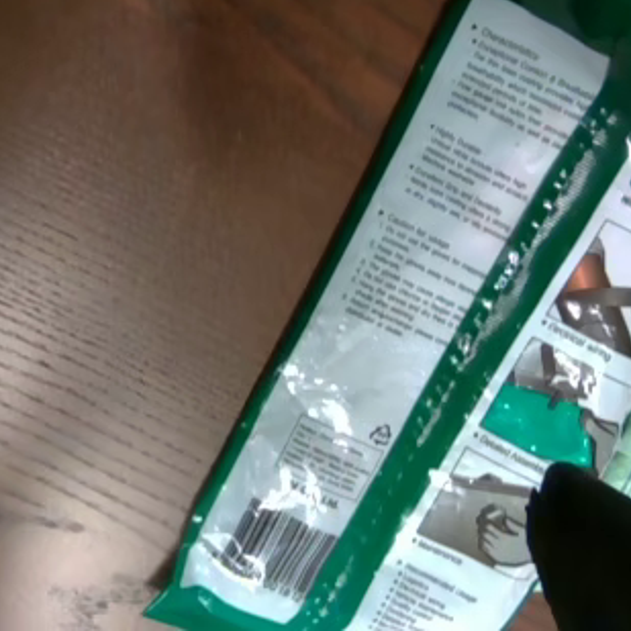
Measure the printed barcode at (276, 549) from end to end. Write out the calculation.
True span ≈ 3.6 cm
Edge pixels: (235, 529), (317, 570)
Span in pixels = √((317 - 235)² + (570 - 529)²) = 92 px
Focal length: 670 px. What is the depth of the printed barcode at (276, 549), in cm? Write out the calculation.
Depth = focal length × true span / span in pixels = 670 × 3.6 / 92 = 26.2 cm
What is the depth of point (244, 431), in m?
0.24
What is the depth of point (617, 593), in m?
0.07
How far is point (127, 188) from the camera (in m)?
0.23
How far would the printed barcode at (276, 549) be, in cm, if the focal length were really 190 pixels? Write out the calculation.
Depth = focal length × true span / span in pixels = 190 × 3.6 / 92 = 7.4 cm
